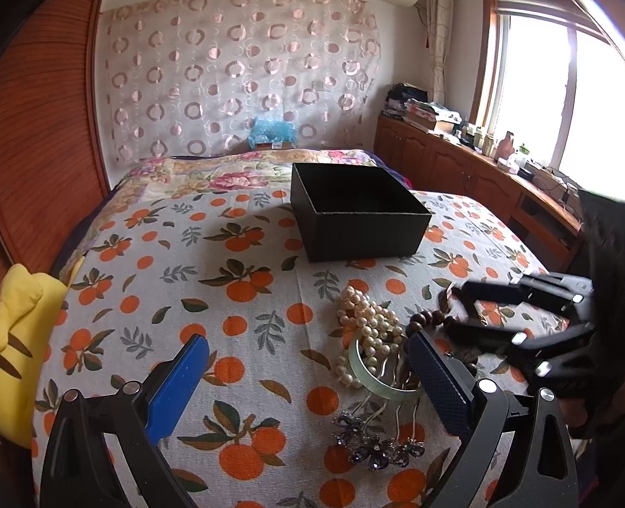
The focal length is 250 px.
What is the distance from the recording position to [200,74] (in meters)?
1.39

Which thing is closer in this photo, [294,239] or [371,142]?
[294,239]

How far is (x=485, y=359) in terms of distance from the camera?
169 millimetres

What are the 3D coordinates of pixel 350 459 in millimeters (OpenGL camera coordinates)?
(23, -121, -109)

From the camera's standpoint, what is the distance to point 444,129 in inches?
58.81

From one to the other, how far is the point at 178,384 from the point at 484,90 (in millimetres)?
2280

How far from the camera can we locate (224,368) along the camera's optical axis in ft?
0.50

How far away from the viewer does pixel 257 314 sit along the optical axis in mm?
191

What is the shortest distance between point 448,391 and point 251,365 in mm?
130

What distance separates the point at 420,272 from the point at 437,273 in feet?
0.07

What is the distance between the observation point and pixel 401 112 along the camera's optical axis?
5.909 ft

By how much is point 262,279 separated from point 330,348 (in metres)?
0.09

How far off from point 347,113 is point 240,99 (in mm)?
908

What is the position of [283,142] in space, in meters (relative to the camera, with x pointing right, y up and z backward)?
(-0.226, 0.871, -1.803)

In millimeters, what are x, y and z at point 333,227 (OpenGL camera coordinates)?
(19, 24, -219)

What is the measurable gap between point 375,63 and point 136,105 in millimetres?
1998

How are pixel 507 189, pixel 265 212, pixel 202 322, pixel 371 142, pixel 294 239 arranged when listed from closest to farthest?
pixel 202 322
pixel 294 239
pixel 265 212
pixel 507 189
pixel 371 142

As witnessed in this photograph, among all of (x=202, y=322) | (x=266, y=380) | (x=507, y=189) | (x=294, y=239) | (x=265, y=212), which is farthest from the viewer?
(x=507, y=189)

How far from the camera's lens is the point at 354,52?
1562mm

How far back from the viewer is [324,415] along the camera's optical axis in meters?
0.14

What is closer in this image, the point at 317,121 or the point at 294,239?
the point at 294,239

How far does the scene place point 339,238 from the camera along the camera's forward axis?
0.23m
